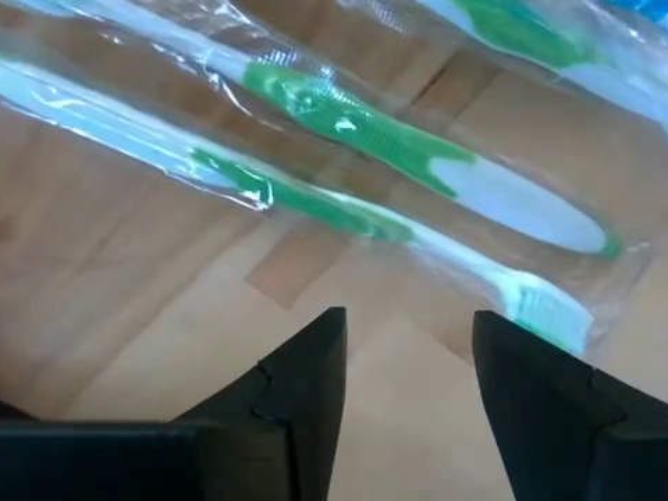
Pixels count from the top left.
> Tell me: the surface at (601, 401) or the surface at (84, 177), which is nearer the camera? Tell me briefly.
The surface at (601, 401).
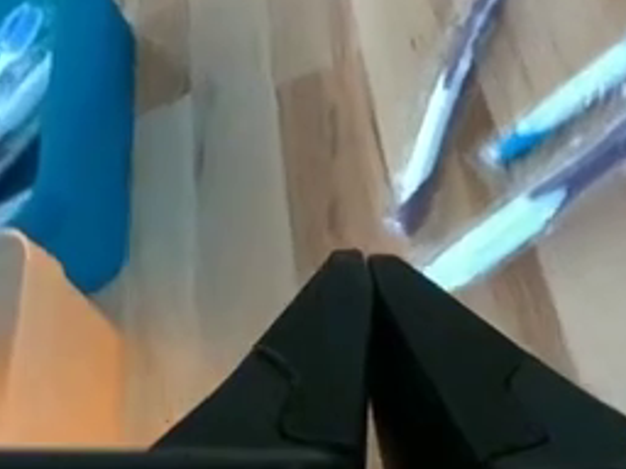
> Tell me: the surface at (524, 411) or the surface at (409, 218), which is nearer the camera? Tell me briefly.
The surface at (524, 411).
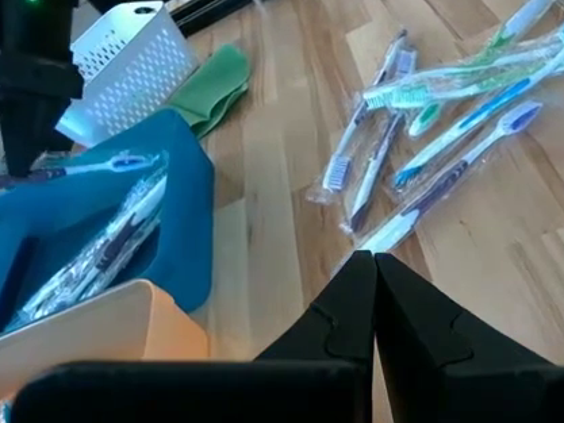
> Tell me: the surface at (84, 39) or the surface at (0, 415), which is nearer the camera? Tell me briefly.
The surface at (0, 415).
